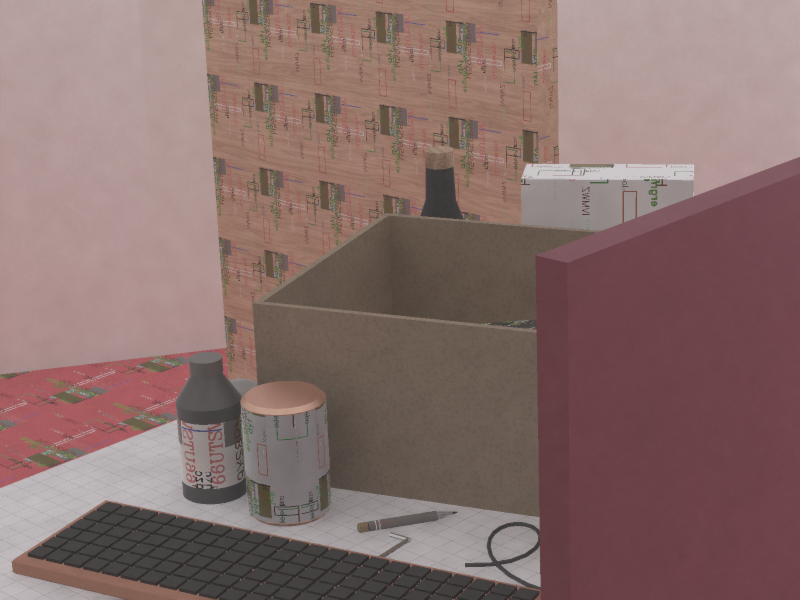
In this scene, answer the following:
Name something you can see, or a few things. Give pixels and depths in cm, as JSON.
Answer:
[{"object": "can", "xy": [286, 453], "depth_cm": 160.9}, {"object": "keyboard", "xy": [230, 564], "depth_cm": 153.2}]

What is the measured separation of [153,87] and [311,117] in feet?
2.181

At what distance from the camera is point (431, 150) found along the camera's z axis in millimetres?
1935

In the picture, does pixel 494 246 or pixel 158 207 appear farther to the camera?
pixel 158 207

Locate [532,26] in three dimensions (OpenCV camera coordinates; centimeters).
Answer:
(22.4, -46.2, 318.1)

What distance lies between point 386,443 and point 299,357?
109 millimetres

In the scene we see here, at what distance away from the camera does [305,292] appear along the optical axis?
1.765m

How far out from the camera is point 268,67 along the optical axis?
3673mm

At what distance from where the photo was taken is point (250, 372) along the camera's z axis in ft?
12.991

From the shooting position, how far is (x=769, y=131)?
4556 millimetres

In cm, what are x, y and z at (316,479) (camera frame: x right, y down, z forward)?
(-7.2, 15.5, 162.8)

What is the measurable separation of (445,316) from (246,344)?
80.17 inches

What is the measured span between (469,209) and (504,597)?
1974 mm

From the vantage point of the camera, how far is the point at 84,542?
1583 mm

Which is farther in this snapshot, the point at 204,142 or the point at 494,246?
the point at 204,142

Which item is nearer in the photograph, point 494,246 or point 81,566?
point 81,566

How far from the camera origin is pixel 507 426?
1618 mm

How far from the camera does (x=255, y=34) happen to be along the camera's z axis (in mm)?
3674
